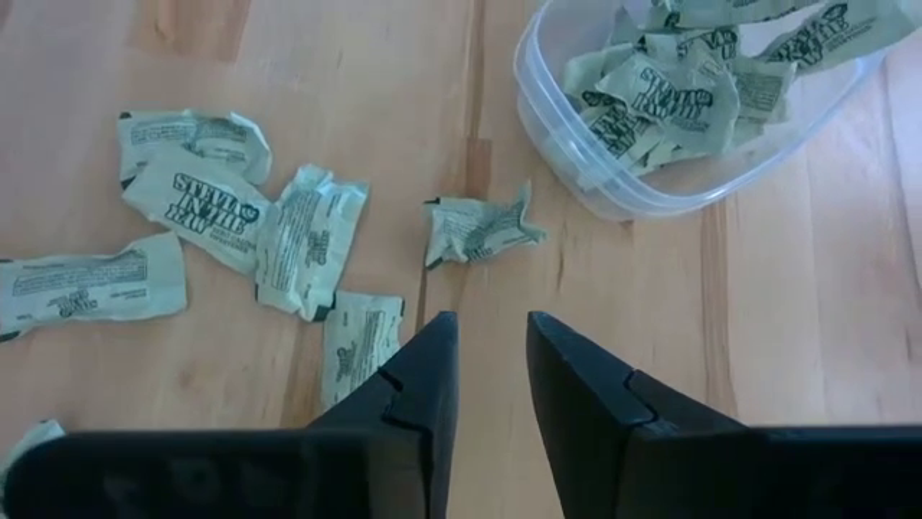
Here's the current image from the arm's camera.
Would swinging the camera right bring the loose packets at (x=310, y=237) closer to the middle of the image?

No

Suppose another picture is butted against this photo's right edge. Is the loose packets at (x=310, y=237) nearer that shared border than the opposite edge?

No

